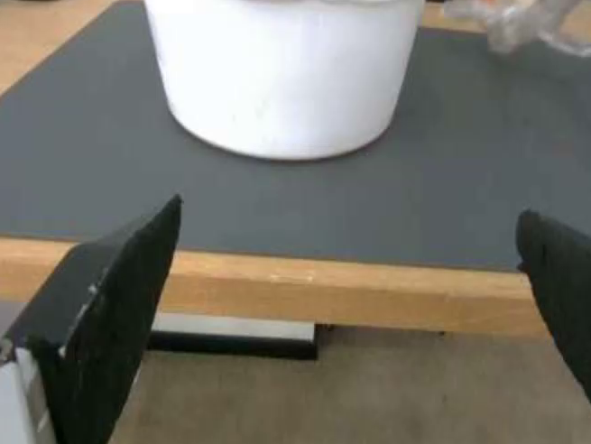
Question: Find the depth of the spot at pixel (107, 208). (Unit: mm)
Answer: around 259 mm

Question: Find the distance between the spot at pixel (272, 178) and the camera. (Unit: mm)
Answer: around 289 mm

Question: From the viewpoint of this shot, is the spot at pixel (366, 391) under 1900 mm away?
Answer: yes

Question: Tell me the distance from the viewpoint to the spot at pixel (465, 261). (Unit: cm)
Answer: around 24.3 cm

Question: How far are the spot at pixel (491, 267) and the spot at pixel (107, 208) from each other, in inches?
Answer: around 8.6 in

